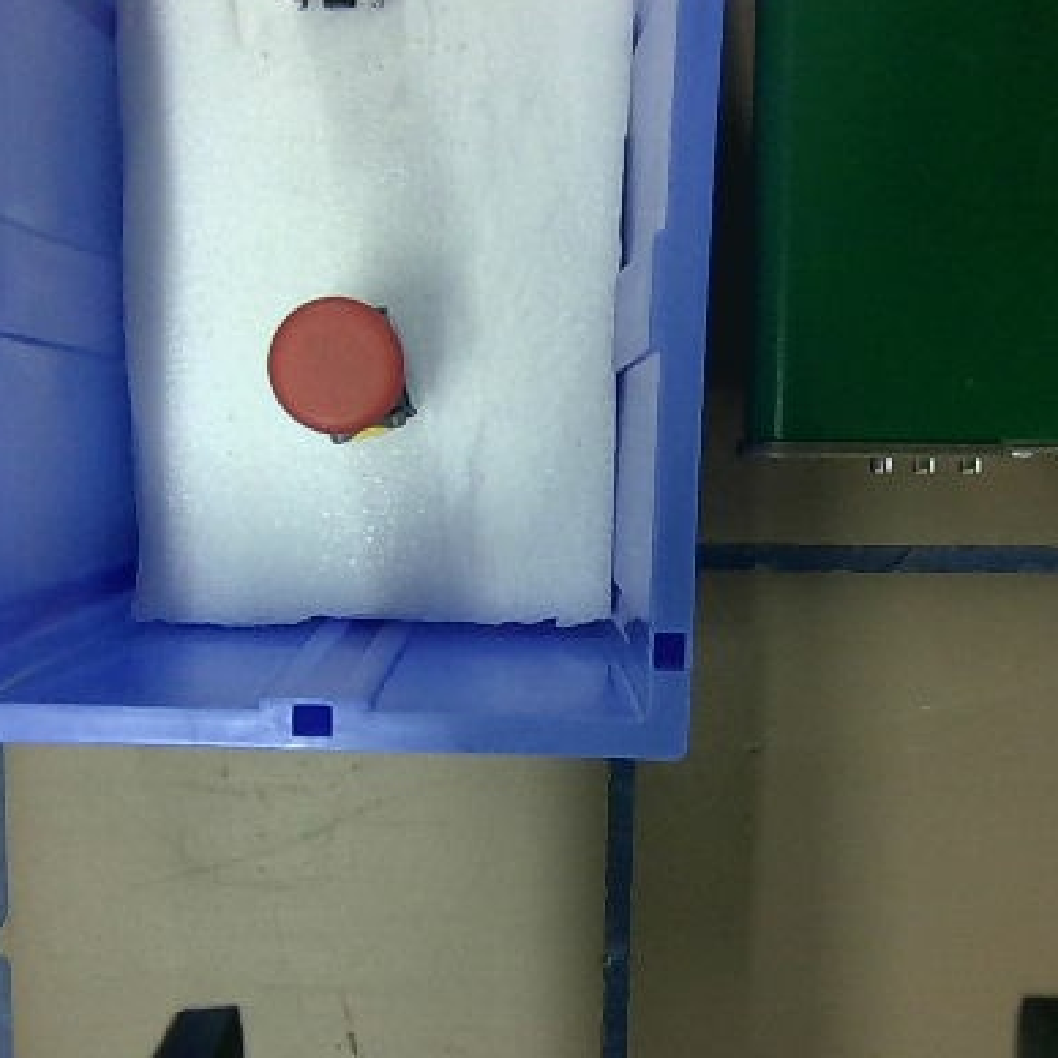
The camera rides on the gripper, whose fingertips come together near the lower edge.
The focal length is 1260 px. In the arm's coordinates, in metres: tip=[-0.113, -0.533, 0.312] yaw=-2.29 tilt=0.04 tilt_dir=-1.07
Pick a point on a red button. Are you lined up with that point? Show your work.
Red button: pixel (336, 366)
Where the gripper would land: (566, 751)
Gap right in the image ≈ -0.060 m
Gap up in the image ≈ 0.104 m
Image right, in the arm's axes = (cos(yaw), sin(yaw)) = (cos(-2.29), sin(-2.29)) = (-0.659, -0.752)
Image up, in the arm's axes = (-sin(yaw), cos(yaw)) = (0.752, -0.659)
Move = gap right * image right + gap up * image up = -0.060 * (-0.659, -0.752) + 0.104 * (0.752, -0.659) = (0.118, -0.023) m
Goal = tip + move = (-0.113, -0.533) + (0.118, -0.023) = (0.005, -0.556) m
Length of the move = sqrt(0.118^2 + (-0.023)^2) = 0.120 m
Lined up (within 0.02 m)? 0.120 >= 0.02, so no
